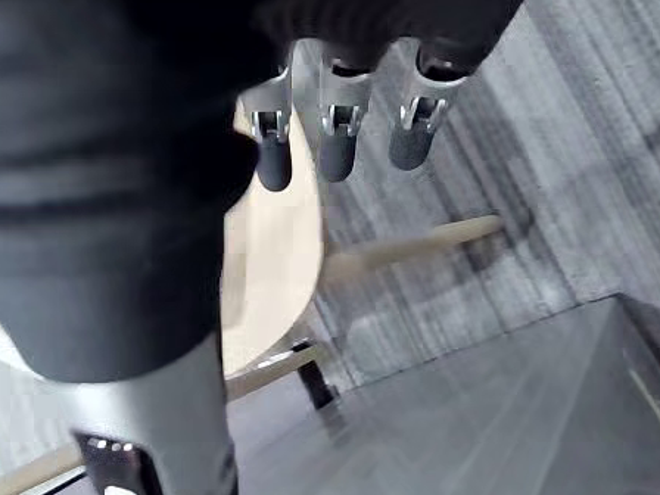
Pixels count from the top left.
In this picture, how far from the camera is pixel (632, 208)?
roughly 20.1 in

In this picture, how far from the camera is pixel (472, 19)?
roughly 3.2 in

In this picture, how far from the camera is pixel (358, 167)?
roughly 27.9 in

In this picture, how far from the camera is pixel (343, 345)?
roughly 32.3 in

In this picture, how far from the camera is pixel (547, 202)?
roughly 22.1 in

